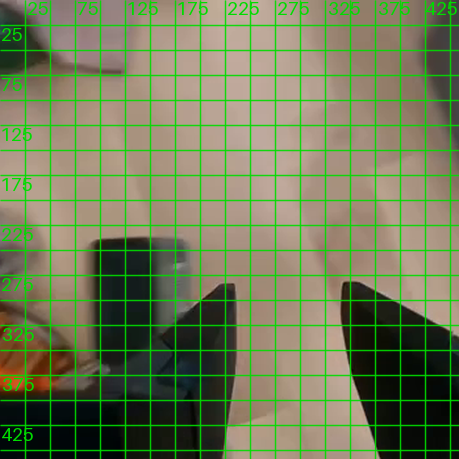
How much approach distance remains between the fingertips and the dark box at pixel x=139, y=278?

~2.9 in

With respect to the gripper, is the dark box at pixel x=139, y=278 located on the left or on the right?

left

